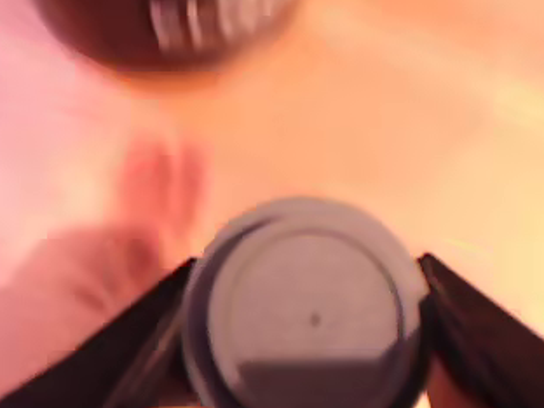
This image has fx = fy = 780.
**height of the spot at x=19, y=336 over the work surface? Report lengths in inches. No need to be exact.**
roughly 0 inches

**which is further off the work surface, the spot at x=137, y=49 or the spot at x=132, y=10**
the spot at x=132, y=10

